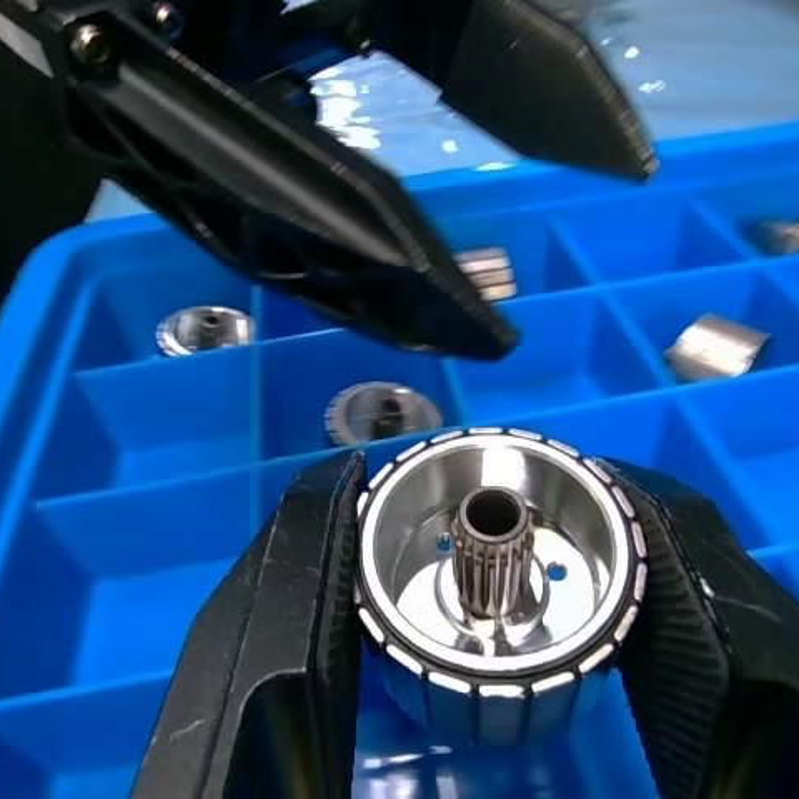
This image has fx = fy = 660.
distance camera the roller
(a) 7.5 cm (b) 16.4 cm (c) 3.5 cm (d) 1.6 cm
(a)
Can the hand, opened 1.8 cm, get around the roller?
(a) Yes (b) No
(b)
